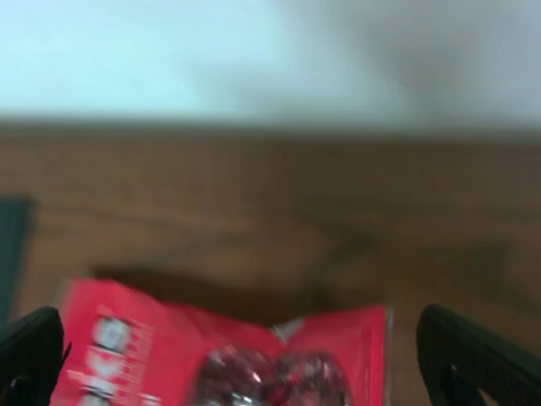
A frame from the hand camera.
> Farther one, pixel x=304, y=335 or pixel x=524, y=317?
pixel x=524, y=317
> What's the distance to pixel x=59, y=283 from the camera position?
19.9 centimetres
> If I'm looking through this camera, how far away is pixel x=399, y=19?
17.4 centimetres
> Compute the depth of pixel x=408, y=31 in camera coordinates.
18.0 centimetres
